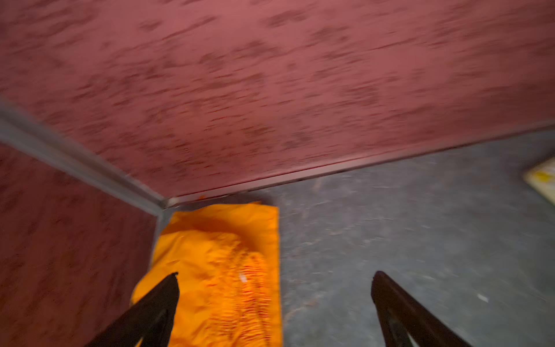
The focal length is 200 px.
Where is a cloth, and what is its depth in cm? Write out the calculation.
Location: (218, 242)
Endpoints: (142, 278), (278, 274)
Span in the image = √((278 - 142)² + (278 - 274)²) = 136 px
Real span ≈ 25.3 cm
Depth = focal length × real span / span in the image = 200 × 25.3 / 136 = 37.2 cm
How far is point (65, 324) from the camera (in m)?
0.333
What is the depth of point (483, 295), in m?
0.339
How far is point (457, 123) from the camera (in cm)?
44.9
